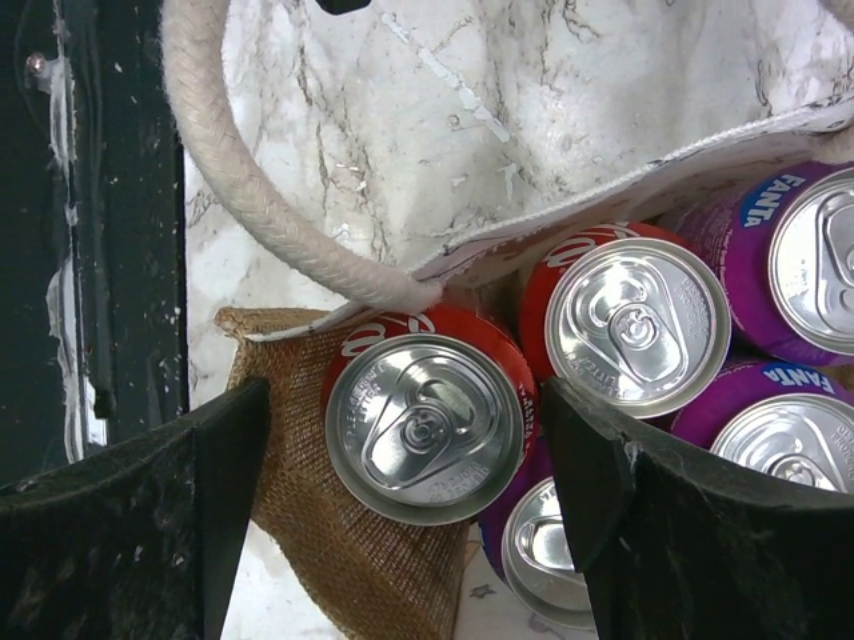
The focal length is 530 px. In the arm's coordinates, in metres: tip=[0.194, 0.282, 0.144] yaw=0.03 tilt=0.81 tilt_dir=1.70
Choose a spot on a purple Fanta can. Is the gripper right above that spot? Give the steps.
Purple Fanta can: pixel (775, 240)
Going straight down, the gripper lands at: (405, 386)
Error right in the image ≈ 0.106 m
Error up in the image ≈ 0.041 m
Image right, in the arm's axes = (cos(yaw), sin(yaw)) = (cos(0.03), sin(0.03)) = (1.000, 0.030)
Image up, in the arm's axes = (-sin(yaw), cos(yaw)) = (-0.030, 1.000)
Move = error right * image right + error up * image up = 0.106 * (1.000, 0.030) + 0.041 * (-0.030, 1.000) = (0.105, 0.044) m
Target = tip + move = (0.194, 0.282) + (0.105, 0.044) = (0.299, 0.326) m
Length of the move = sqrt(0.105^2 + 0.044^2) = 0.114 m
Lined up (within 0.02 m)? 0.114 >= 0.02, so no
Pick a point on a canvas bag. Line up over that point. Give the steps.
Canvas bag: pixel (380, 576)
Going straight down, the gripper lands at: (405, 386)
Error right in the image ≈ -0.008 m
Error up in the image ≈ -0.056 m
Image right, in the arm's axes = (cos(yaw), sin(yaw)) = (cos(0.03), sin(0.03)) = (1.000, 0.030)
Image up, in the arm's axes = (-sin(yaw), cos(yaw)) = (-0.030, 1.000)
Move = error right * image right + error up * image up = -0.008 * (1.000, 0.030) + (-0.056) * (-0.030, 1.000) = (-0.006, -0.056) m
Target = tip + move = (0.194, 0.282) + (-0.006, -0.056) = (0.188, 0.226) m
Length of the move = sqrt((-0.006)^2 + (-0.056)^2) = 0.056 m
Lined up before the move (within 0.02 m)? 0.056 >= 0.02, so no
